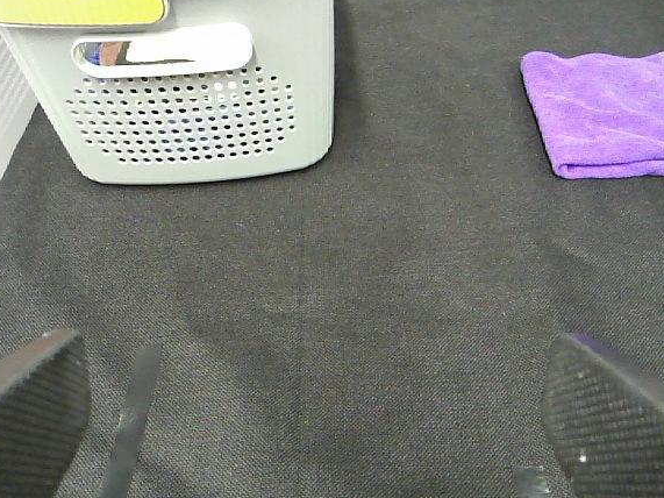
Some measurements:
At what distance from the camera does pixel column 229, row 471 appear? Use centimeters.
34.3

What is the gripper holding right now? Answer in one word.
Nothing

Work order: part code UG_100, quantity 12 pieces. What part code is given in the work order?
The part code in the work order is UG_100.

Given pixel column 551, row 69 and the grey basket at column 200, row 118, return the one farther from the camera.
pixel column 551, row 69

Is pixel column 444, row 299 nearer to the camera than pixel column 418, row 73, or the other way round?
pixel column 444, row 299

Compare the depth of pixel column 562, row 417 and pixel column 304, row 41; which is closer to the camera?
pixel column 562, row 417

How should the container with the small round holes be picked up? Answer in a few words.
Grip it by the handle opening or rim.

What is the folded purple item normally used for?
It looks like a cloth or towel, which is normally used for wiping or drying things.

